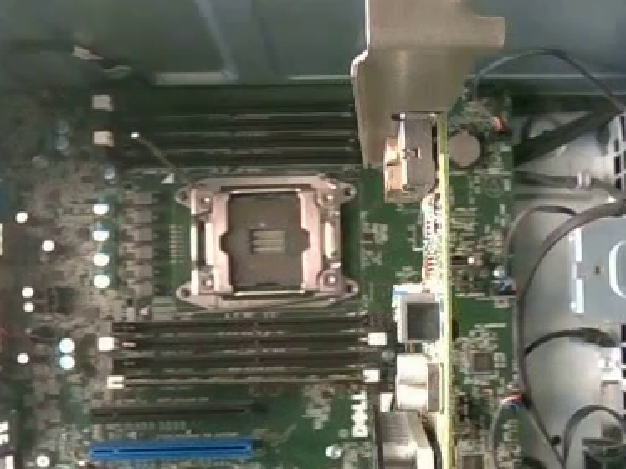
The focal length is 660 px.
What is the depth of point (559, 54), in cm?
34.8
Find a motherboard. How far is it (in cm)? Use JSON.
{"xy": [223, 315], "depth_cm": 37.4}
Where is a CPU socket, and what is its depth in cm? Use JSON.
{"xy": [265, 228], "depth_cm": 37.6}
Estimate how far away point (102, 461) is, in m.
0.372
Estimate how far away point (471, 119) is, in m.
0.384
